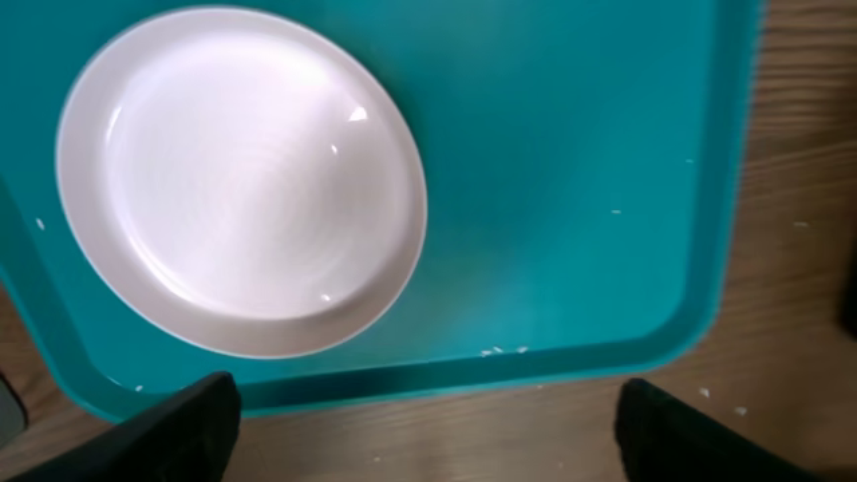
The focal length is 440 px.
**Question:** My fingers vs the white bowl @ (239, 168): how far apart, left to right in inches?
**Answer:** Left: 4 inches

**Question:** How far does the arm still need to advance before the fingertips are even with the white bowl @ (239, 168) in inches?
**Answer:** ~6 inches

